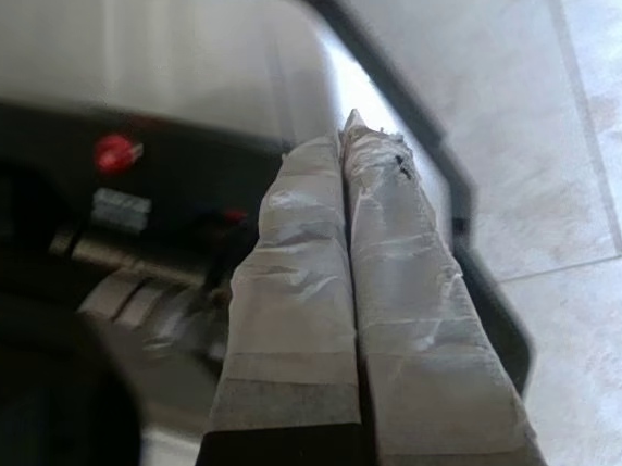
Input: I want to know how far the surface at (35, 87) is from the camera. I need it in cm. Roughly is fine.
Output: Judging by eye, the surface at (35, 87) is 48 cm from the camera.
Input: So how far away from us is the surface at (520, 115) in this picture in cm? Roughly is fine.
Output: The z-distance from the camera to the surface at (520, 115) is 67 cm.
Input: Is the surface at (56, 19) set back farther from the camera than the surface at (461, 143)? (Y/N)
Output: N.
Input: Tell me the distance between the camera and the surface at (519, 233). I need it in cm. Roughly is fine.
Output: The surface at (519, 233) is at a depth of 71 cm.
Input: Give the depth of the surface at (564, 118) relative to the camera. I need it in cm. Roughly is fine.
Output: From the lens, the surface at (564, 118) is about 66 cm away.
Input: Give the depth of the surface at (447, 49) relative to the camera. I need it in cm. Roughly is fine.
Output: The surface at (447, 49) has a depth from the camera of 67 cm.
